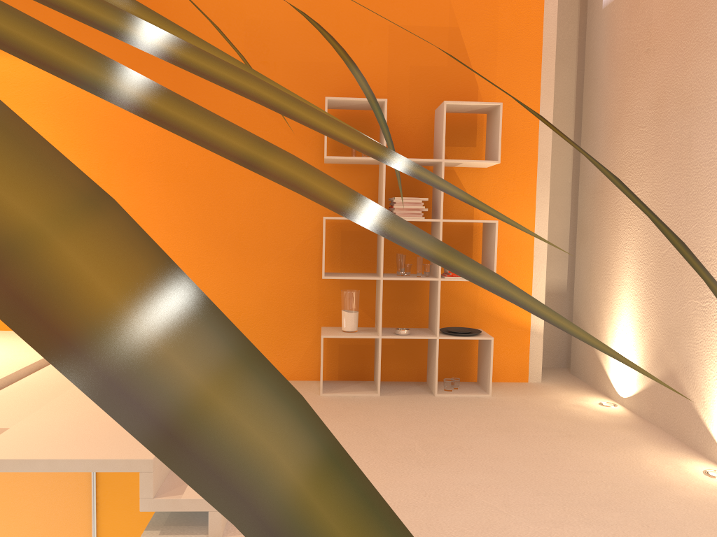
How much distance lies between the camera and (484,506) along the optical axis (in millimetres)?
2609

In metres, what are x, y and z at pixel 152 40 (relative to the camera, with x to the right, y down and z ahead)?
(-0.08, -0.09, 0.24)

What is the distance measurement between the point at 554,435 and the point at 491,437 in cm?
37

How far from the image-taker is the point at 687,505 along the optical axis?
2.66 metres

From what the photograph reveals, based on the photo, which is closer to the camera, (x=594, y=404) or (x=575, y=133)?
(x=594, y=404)

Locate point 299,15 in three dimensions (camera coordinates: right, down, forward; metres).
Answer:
(-0.42, -1.80, 4.41)

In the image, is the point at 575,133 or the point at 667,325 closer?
the point at 667,325

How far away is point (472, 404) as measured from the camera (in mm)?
4094

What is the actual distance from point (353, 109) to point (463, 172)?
922 mm

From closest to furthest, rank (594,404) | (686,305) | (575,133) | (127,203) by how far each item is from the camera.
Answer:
(686,305) → (594,404) → (127,203) → (575,133)

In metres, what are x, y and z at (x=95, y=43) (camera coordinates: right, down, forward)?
(-1.84, -1.58, 4.35)

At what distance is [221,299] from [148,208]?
84 centimetres

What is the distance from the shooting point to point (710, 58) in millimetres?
3256

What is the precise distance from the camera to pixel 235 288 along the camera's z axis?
4531 mm

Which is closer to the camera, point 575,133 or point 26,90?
point 26,90

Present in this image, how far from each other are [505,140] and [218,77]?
4536 mm

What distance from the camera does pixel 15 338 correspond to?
4205 millimetres

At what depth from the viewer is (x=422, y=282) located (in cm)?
460

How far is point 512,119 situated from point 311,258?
179 cm

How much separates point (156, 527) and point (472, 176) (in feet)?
10.5

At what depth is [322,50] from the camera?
175 inches

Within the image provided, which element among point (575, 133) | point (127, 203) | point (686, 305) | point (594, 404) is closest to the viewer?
point (686, 305)

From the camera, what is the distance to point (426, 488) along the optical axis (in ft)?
9.11
